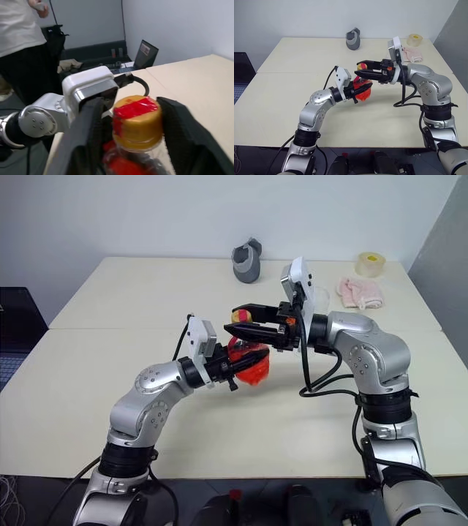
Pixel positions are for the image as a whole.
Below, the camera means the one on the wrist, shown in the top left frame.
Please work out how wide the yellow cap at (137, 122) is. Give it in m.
0.031 m
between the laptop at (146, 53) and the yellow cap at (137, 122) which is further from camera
the laptop
